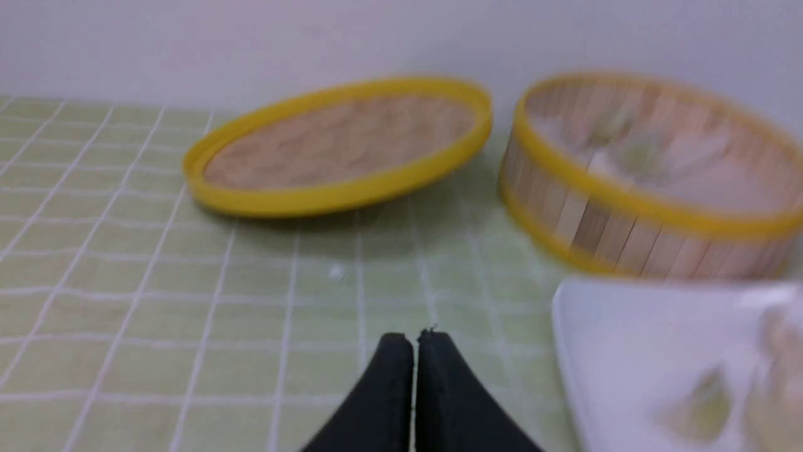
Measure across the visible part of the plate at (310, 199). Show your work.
True size ≈ 23.3 cm
Edges: (187, 184), (491, 113)
Size in pixels = √((491 − 187)² + (184 − 113)²) = 312 px
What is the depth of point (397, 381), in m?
0.093
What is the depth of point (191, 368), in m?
0.308
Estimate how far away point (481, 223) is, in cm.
47.5
